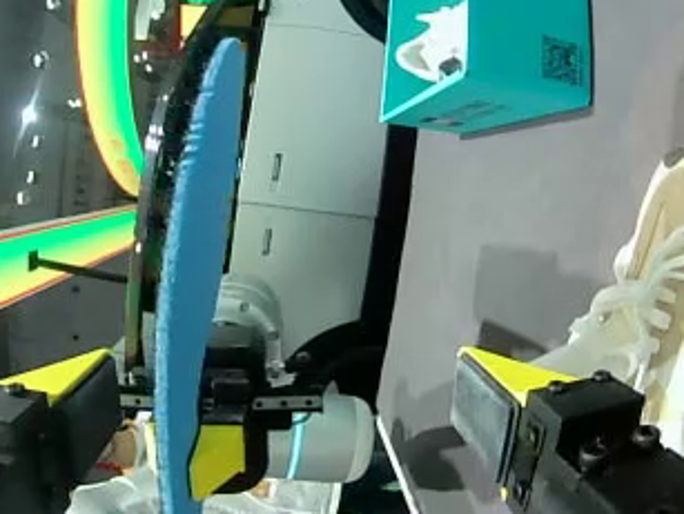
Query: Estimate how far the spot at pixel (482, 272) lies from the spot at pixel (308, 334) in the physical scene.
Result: 84.2 in
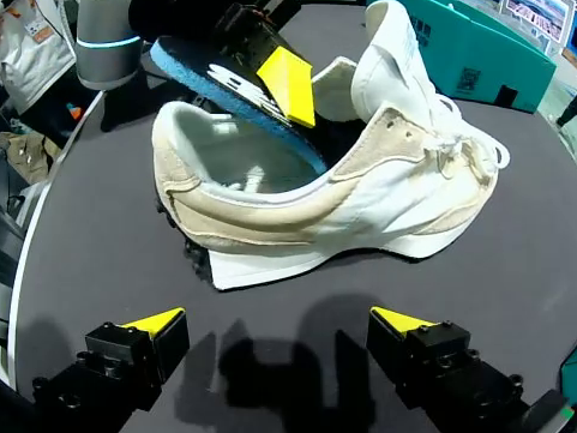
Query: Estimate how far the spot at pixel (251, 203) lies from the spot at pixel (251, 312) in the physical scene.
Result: 3.7 in
